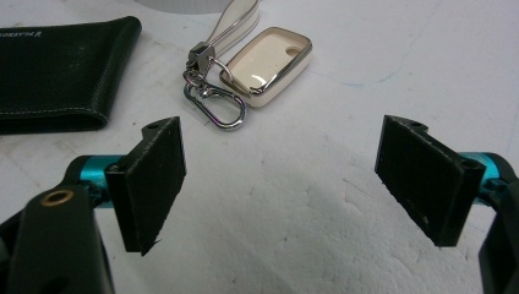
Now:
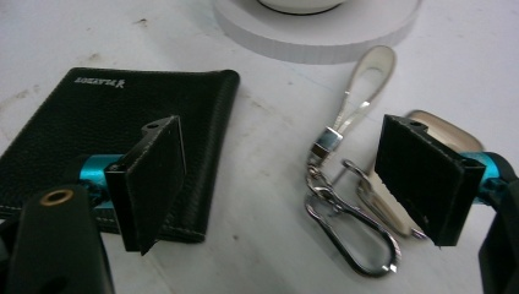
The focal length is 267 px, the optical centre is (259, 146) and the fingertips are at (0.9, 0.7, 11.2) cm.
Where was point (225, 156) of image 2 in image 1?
[129, 76]
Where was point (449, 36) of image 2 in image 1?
out of view
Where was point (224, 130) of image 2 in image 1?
[127, 58]
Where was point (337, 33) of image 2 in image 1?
out of view
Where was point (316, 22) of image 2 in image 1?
out of view
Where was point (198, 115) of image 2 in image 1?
[103, 45]
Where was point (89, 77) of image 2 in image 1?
[10, 32]
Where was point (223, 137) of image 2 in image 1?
[124, 60]
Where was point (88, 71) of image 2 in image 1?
[8, 29]
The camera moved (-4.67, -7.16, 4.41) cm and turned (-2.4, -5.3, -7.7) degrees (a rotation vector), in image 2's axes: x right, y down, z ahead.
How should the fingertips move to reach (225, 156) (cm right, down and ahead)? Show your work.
Match in image 1: (129, 76)
Lens distortion: small
With the camera's turn undone = (129, 76) rotated by (2.4, 5.3, 7.7) degrees = (168, 52)
Shift in y = 52 - 156 = -104 px
Pixels from centre = 52 - 146 = -94 px
Depth = (focal length * move down - pixels from centre * move ahead) / shift = (267 * (-7.16) - (-94) * 4.41) / (-104) = (-1911.72 - (-414.54)) / (-104) = -1497.18 / (-104) = 14.4 cm
Right of the camera = (x - centre x) * depth / focal length = (225 - 259) * 14.4 / 267 = -1.8 cm
Down from the camera = (y - centre y) * depth / focal length = (156 - 146) * 14.4 / 267 = 0.5 cm
From the fingertips = (right, down, depth) - fingertips = (-1.8, 0.5, 14.4) - (0.9, 0.7, 11.2) = (-2.7, -0.2, 3.2) cm
If I closed now, would that point be between the fingertips? no
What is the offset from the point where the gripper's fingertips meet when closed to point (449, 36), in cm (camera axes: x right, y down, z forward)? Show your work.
Match in image 1: out of view, so can't triangulate
Estimated depth ~ 19.4 cm
Right of the camera ~ 14.0 cm
Down from the camera ~ -8.1 cm
From the fingertips = (right, down, depth) - fingertips = (14.0, -8.1, 19.4) - (0.9, 0.7, 11.2) = (13.1, -8.8, 8.2) cm
If I closed now, would that point be between the fingertips? no
